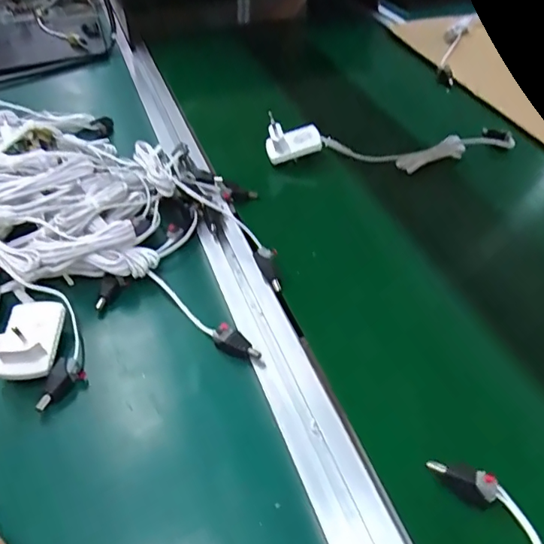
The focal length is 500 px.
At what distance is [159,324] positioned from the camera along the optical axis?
0.395m

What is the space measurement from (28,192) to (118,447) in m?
0.237

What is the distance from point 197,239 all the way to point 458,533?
46.9 centimetres

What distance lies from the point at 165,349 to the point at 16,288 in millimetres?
141

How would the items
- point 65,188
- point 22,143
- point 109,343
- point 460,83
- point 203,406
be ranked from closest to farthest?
point 203,406 → point 109,343 → point 65,188 → point 22,143 → point 460,83

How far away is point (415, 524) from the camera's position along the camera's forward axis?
613 millimetres

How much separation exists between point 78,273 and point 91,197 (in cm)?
6.6

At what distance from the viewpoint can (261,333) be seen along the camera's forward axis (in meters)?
0.391

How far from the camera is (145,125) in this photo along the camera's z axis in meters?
0.846

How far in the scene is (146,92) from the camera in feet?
2.694

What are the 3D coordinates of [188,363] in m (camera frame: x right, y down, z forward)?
(-0.063, 0.068, 0.371)

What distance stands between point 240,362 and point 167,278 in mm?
118

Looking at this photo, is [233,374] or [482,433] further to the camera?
[482,433]

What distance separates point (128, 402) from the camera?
1.140ft

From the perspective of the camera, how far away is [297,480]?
30.4 cm

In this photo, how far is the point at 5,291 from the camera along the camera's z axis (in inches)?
16.02

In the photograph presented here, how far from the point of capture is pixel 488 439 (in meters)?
0.635

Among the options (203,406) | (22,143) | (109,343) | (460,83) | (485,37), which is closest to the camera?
(203,406)

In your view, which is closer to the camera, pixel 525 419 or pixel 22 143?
pixel 22 143

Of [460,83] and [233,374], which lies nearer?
[233,374]

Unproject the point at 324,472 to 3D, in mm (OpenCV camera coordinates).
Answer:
(33, 126, 310)

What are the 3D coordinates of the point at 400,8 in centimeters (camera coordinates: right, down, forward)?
(24.3, -49.8, 93.6)

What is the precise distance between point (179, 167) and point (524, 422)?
52.8cm
